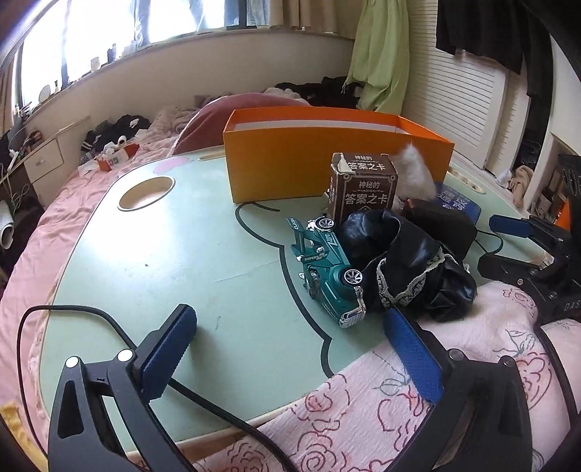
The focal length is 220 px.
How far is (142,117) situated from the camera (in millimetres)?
933

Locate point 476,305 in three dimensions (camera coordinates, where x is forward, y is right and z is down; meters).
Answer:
(0.091, 0.108, 0.036)

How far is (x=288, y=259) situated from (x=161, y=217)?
129 millimetres

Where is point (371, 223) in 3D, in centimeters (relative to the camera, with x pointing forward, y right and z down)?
(10.4, 4.0, -1.0)

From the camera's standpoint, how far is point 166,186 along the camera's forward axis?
238 millimetres

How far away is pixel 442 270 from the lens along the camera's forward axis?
0.312ft

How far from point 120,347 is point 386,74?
1.193 meters

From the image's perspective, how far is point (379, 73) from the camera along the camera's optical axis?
0.760 meters

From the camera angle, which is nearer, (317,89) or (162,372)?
(162,372)

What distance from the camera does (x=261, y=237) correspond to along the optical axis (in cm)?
16.1

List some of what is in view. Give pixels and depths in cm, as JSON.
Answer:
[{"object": "desk", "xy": [182, 261], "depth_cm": 14.3}, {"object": "green toy car", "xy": [329, 271], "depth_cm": 10.4}]

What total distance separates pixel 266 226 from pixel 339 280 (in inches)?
3.49

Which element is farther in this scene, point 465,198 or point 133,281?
point 465,198

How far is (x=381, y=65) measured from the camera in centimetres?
73.4

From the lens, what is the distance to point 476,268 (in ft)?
0.441

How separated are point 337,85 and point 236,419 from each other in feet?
4.549

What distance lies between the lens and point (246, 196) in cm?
19.0
